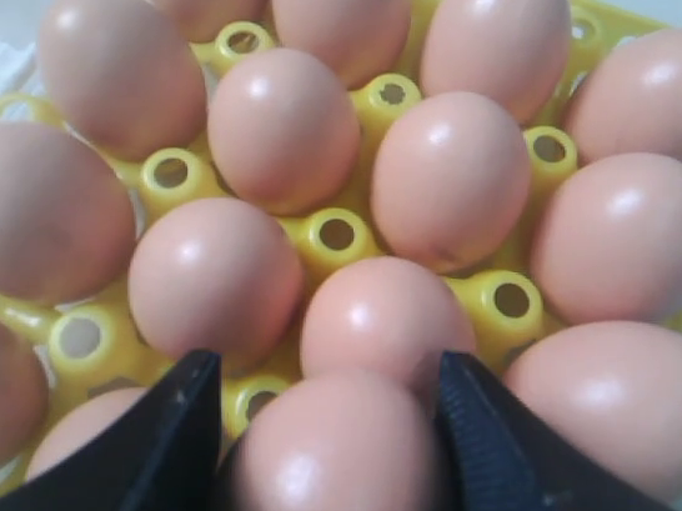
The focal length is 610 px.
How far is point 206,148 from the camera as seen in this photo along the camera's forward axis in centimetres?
17.7

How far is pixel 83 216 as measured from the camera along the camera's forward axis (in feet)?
0.491

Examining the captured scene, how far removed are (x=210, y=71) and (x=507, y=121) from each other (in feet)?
0.289

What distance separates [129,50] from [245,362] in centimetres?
8.6

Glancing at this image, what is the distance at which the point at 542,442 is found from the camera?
0.284ft

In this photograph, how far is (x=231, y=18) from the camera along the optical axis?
0.182 meters

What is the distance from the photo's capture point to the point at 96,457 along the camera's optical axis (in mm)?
79

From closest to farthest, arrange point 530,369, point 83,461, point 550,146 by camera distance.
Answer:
point 83,461, point 530,369, point 550,146

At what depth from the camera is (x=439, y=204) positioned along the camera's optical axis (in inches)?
5.99

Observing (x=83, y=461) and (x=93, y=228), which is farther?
(x=93, y=228)

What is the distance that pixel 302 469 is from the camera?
9.2 cm

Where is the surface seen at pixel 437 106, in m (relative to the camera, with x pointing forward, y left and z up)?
(0.150, -0.024, 0.037)

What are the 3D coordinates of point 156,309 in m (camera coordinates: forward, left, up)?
(0.137, 0.041, -0.012)

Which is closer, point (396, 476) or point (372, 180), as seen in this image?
point (396, 476)

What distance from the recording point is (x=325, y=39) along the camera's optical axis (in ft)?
0.557

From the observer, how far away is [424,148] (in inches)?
5.90

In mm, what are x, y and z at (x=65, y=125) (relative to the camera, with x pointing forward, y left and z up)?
(163, 73, 35)

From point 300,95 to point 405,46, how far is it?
0.173 ft

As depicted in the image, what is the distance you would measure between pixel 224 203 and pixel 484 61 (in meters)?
0.081

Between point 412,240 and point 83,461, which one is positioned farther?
point 412,240

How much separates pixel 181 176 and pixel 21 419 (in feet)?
0.234

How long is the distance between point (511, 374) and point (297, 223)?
68mm

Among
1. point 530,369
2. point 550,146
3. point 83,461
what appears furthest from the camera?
point 550,146
